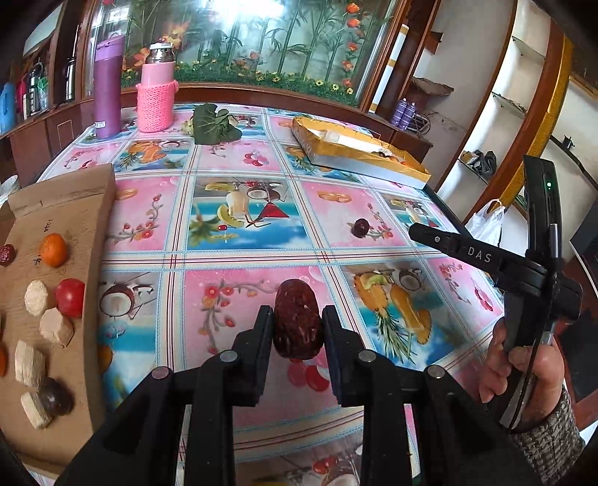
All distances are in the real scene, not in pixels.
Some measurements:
Length of the straight line joining the spot at (358, 214) and the spot at (478, 187)? No need to be exact. Answer in a sentence.
Measured in 3D, the distance from the spot at (358, 214) to the spot at (478, 187) is 127 cm.
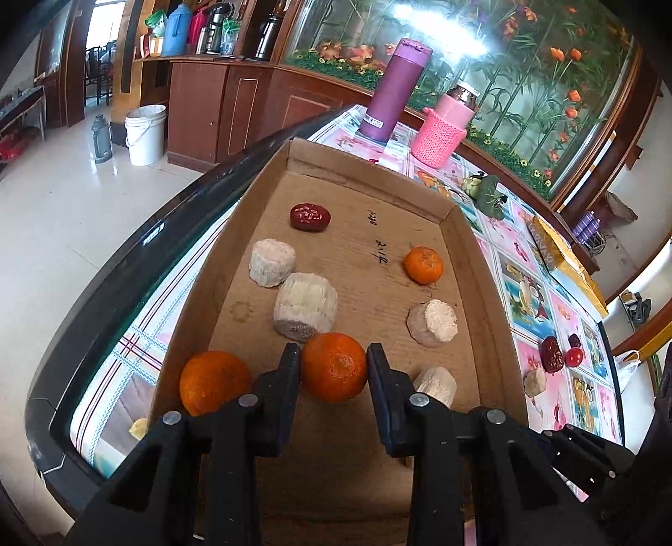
Length of the straight line joining the spot at (138, 315) and the spot at (191, 445)? No need to be exact. Answer in a sentence.
Measured in 3D, the distance from the spot at (138, 315) to the spot at (191, 445) is 10 cm.
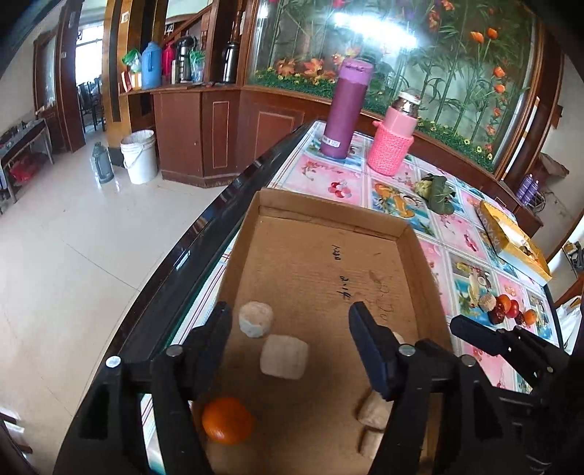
Length of the straight line joining the spot at (250, 92) and the spot at (421, 354)? No need to be exact. Answer in a sentence.
Measured in 3D, the distance from the spot at (250, 92) to the spot at (421, 354) is 144 cm.
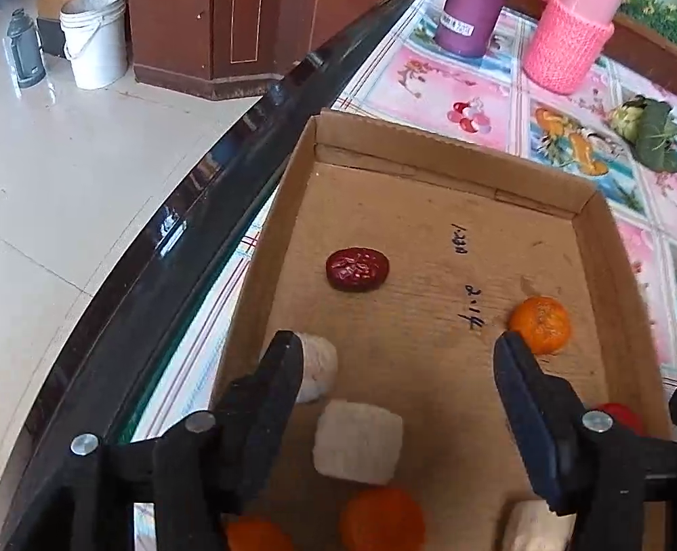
Length of the straight line joining the spot at (231, 153) and the spot at (507, 44)? No need to be exact. Answer in a sentence.
Measured in 3D, the distance from the spot at (231, 153) to the spot at (507, 44) is 40 cm.
